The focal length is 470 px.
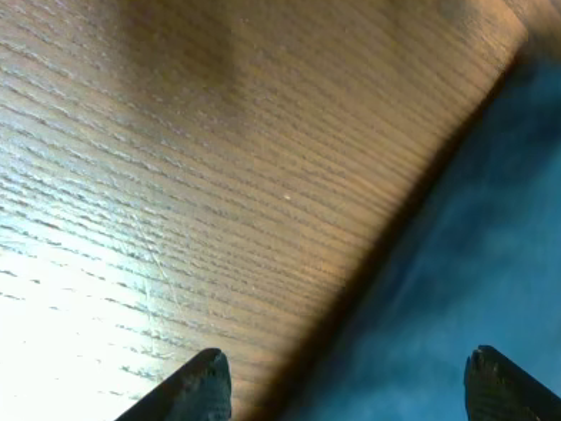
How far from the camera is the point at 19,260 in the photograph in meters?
0.15

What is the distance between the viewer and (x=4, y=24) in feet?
0.41

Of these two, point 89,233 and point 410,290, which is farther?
point 410,290

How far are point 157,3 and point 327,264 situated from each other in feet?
0.35

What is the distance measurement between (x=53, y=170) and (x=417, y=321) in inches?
5.53

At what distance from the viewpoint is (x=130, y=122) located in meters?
0.14

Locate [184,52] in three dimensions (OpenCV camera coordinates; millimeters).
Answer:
(-27, -46, 139)

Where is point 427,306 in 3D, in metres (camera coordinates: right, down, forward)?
(0.061, 0.040, 0.185)

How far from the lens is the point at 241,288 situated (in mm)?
175

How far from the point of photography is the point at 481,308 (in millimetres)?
190

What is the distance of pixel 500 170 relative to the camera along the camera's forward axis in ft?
0.58

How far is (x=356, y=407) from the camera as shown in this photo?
19.3 cm

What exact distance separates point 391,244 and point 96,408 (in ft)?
0.41

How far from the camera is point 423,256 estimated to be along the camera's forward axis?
0.601ft

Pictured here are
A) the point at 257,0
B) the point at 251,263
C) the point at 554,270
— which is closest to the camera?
the point at 257,0

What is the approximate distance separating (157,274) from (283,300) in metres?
0.05

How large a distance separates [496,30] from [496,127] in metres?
0.04

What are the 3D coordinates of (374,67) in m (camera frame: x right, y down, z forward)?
(0.033, -0.049, 0.157)

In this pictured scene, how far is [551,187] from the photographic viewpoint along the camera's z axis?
0.590 ft

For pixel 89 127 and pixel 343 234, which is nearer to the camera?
pixel 89 127

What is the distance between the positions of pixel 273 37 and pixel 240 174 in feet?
0.15

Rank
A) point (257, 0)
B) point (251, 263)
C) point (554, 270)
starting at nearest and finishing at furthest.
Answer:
point (257, 0)
point (251, 263)
point (554, 270)
